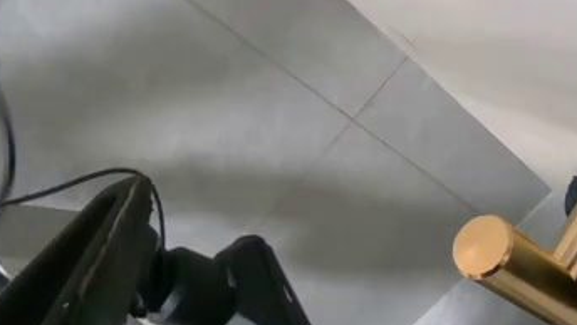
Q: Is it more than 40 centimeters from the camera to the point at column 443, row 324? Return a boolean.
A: True
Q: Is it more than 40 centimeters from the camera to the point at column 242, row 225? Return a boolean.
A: True
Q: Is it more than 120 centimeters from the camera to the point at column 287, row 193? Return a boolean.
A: False
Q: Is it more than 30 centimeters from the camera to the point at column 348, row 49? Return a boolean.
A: True
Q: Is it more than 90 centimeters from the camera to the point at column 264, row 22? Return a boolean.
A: False
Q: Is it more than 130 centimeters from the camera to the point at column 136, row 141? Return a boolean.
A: False
